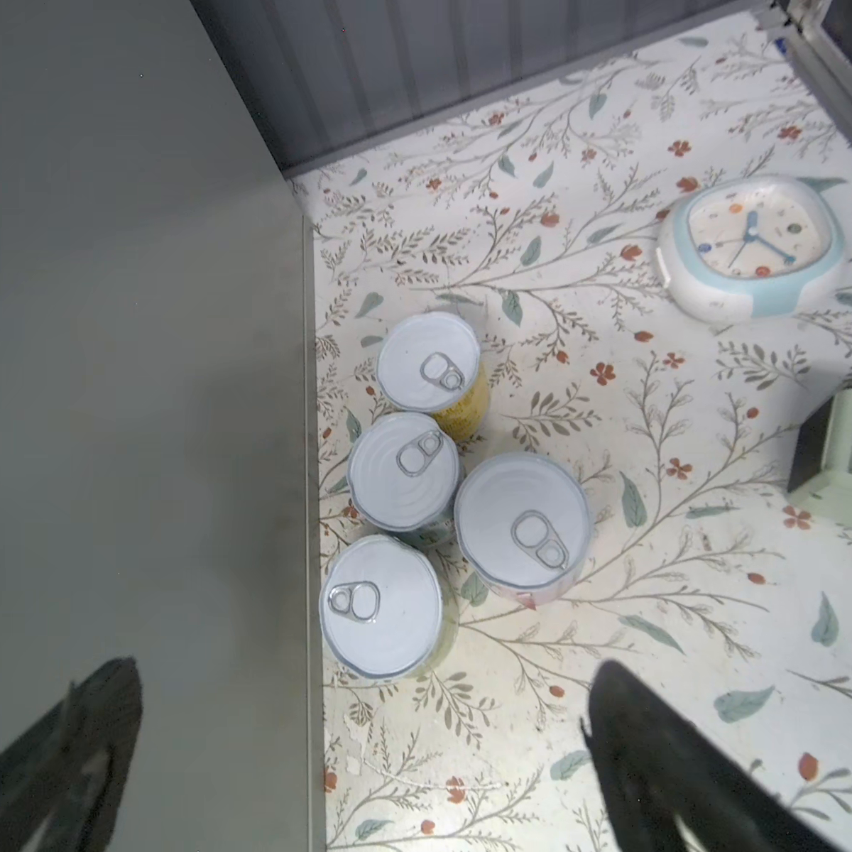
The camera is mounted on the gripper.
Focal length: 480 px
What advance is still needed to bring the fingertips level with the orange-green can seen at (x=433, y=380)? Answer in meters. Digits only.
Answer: 0.242
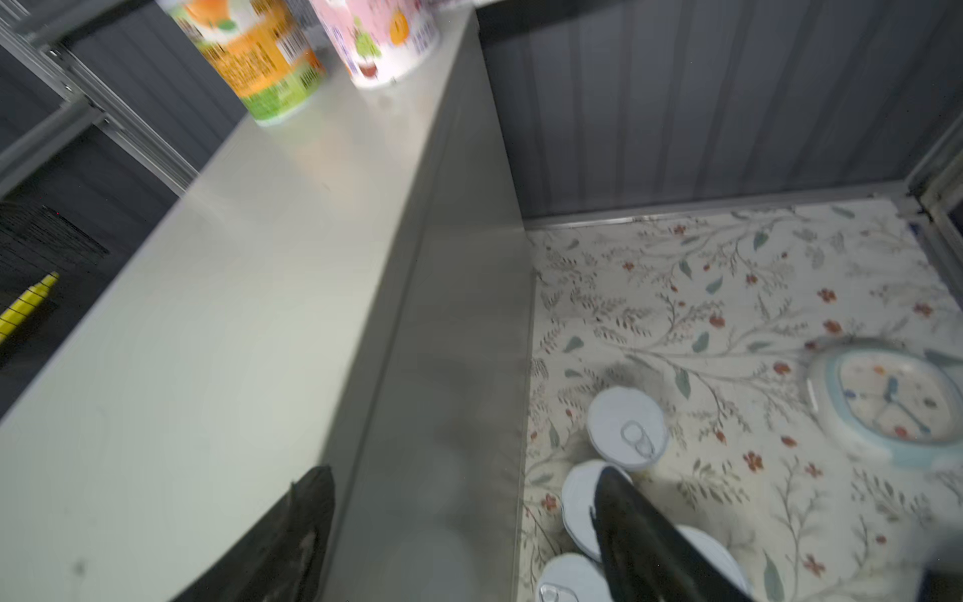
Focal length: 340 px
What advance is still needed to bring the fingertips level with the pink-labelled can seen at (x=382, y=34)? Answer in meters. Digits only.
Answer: 0.205
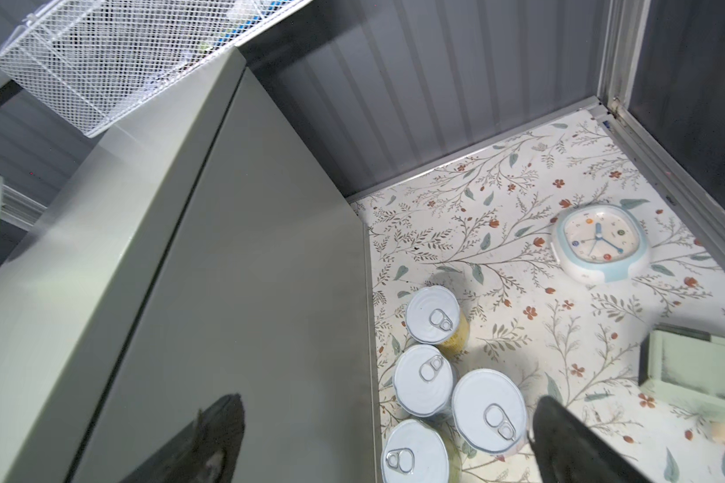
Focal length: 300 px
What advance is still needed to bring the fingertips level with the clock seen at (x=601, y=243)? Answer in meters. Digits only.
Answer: 0.273
